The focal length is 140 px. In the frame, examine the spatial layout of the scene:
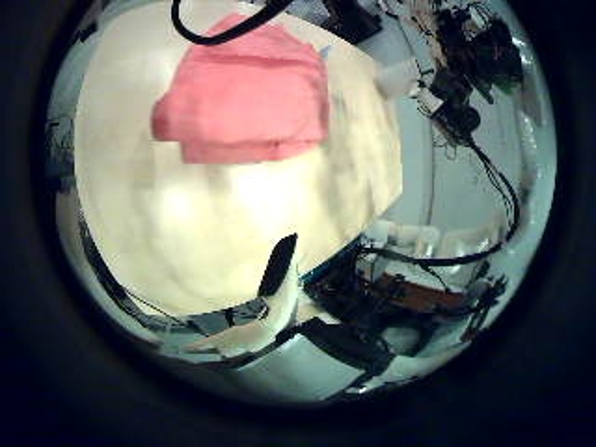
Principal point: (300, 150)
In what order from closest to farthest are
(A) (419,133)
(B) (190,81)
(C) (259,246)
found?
(B) (190,81) < (C) (259,246) < (A) (419,133)

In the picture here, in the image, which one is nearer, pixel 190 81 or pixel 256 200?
pixel 190 81

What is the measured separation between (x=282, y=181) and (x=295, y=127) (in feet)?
0.404

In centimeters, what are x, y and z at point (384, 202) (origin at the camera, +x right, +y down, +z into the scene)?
(39.1, 23.7, 57.0)

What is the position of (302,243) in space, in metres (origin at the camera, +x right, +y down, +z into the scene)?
(0.006, 0.230, 0.313)

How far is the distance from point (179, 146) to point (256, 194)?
0.534 ft

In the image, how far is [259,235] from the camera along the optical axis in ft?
0.842

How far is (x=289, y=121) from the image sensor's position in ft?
0.739

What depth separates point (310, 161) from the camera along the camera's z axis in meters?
0.337

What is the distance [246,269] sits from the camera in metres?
0.231

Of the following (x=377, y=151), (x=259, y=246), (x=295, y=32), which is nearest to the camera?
(x=259, y=246)

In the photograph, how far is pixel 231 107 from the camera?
159mm

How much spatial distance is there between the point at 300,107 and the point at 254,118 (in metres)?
0.098

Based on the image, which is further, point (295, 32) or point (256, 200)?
point (295, 32)

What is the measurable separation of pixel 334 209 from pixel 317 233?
8.3cm

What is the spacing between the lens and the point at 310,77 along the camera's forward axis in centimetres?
25.7

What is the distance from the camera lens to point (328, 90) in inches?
15.33

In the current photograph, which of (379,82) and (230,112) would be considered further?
(379,82)

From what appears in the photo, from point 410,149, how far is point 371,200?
84.3cm

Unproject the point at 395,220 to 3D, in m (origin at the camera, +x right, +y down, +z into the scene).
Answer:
(0.952, 0.695, 1.138)

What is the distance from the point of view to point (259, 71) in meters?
0.199

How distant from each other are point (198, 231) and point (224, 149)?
0.514 ft

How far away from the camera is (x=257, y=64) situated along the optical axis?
0.200 meters
